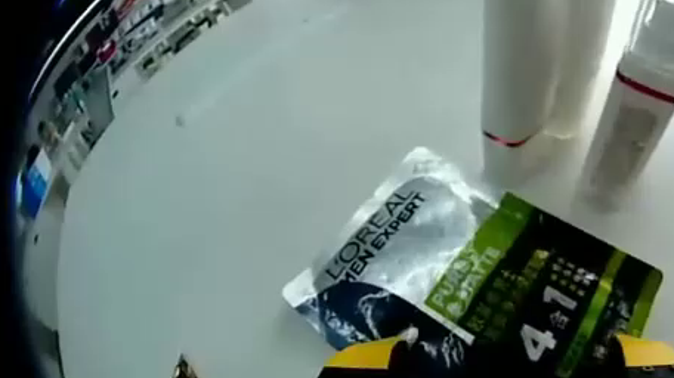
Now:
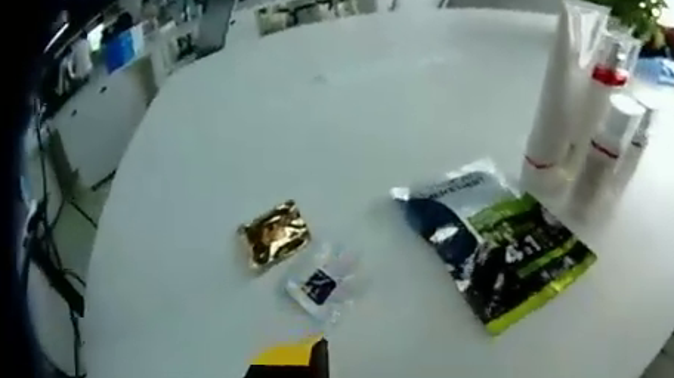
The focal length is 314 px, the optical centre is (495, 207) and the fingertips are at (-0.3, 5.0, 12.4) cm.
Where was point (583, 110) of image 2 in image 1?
[568, 20]
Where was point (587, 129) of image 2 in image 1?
[583, 49]
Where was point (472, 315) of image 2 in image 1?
out of view
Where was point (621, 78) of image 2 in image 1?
out of view
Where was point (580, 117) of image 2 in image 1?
[565, 34]
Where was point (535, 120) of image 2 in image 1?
[484, 64]
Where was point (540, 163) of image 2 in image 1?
[514, 139]
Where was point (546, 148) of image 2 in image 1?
[519, 113]
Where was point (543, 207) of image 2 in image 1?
[543, 213]
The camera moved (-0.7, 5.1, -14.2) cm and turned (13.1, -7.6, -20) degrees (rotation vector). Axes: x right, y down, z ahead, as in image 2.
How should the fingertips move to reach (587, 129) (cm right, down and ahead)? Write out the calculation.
Same point in image 1: (583, 49)
Lens distortion: large, but it mostly cancels out here
Without the rotation = (583, 49) rotated by (-13.1, 7.6, 20) degrees = (658, 168)
Parallax in x = 658 - 587 = 71 px
Pixels from centre = 658 - 495 = 163 px
Depth = (focal length * move right - pixels from centre * move ahead) / parallax = (314 * (-0.7) - 163 * (-14.2)) / 71 = (-219.8 - (-2314.6)) / 71 = 2094.8 / 71 = 29.5 cm
Right of the camera ~ 9.1 cm
Down from the camera ~ -7.8 cm
From the fingertips = (right, down, depth) - fingertips = (9.1, -7.8, 29.5) - (-0.3, 5.0, 12.4) = (9.4, -12.8, 17.1) cm
Between the fingers? no
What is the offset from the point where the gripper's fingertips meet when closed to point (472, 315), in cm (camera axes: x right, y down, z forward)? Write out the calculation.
Same point in image 1: out of view, so can't triangulate
Estimated depth ~ 21.0 cm
Right of the camera ~ -1.7 cm
Down from the camera ~ 7.5 cm
From the fingertips = (right, down, depth) - fingertips = (-1.7, 7.5, 21.0) - (-0.3, 5.0, 12.4) = (-1.4, 2.5, 8.6) cm
Between the fingers? no
